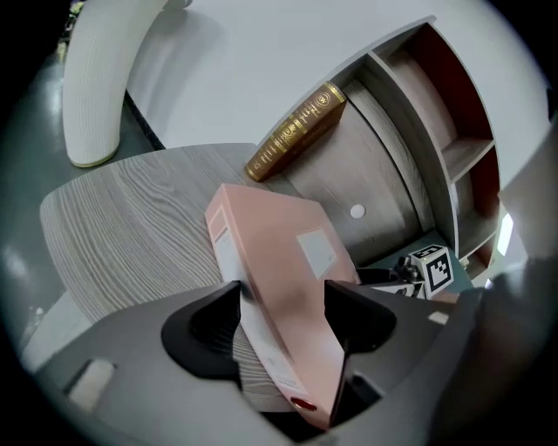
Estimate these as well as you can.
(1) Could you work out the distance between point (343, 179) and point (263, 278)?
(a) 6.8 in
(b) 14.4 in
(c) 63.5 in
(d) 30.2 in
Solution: b
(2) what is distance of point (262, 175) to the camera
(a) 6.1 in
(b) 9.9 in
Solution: b
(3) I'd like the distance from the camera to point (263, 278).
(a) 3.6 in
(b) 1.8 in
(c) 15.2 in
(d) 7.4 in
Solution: a
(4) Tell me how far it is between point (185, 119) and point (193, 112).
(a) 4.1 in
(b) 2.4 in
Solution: b
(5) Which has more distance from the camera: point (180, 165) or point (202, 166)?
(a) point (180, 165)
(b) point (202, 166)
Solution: b
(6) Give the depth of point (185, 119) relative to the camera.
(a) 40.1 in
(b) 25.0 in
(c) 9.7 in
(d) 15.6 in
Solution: d
